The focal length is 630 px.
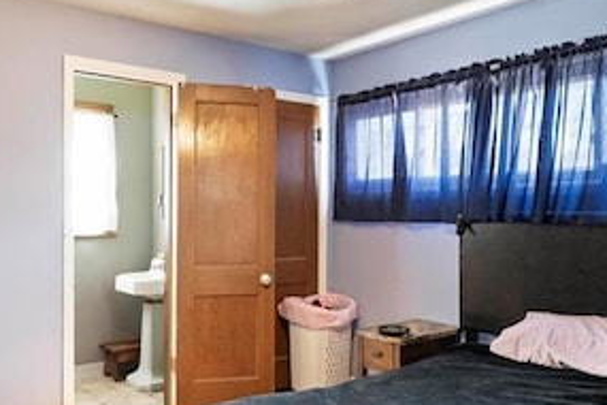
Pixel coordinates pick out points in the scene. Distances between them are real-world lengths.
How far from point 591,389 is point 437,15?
2.33 meters

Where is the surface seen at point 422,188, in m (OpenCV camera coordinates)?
(0.73, -0.08, 4.03)

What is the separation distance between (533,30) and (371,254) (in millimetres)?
1710

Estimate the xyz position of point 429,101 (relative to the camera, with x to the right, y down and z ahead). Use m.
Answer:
(0.75, -0.61, 4.00)

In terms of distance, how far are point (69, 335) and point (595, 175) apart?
2915 mm

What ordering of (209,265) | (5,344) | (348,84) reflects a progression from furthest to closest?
(348,84) > (209,265) > (5,344)

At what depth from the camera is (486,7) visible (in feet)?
12.3

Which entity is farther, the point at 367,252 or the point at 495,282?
the point at 367,252

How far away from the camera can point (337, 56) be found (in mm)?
4744

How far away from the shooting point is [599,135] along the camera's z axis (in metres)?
3.18

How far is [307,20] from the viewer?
3964 millimetres

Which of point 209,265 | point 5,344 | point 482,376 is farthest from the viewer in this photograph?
point 209,265

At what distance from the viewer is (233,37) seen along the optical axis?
4.30 m

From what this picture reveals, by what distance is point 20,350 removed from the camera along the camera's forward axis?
131 inches

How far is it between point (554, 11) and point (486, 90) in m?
0.50

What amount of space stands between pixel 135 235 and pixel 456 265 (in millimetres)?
2813

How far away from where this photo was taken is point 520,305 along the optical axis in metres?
3.41

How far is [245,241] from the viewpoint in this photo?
405 cm

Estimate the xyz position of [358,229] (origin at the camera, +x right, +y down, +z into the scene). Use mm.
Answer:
(375, 196, 4514)

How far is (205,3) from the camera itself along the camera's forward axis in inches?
142

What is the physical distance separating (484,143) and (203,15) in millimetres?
1802

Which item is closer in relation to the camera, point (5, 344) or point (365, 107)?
point (5, 344)
